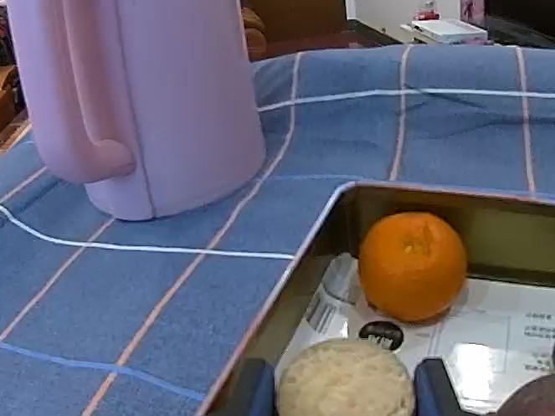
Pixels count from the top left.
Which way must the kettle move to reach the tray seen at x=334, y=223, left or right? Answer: right
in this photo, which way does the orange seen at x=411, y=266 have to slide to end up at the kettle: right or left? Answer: left
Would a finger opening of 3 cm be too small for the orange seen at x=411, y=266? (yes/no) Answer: yes
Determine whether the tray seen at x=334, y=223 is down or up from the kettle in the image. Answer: down
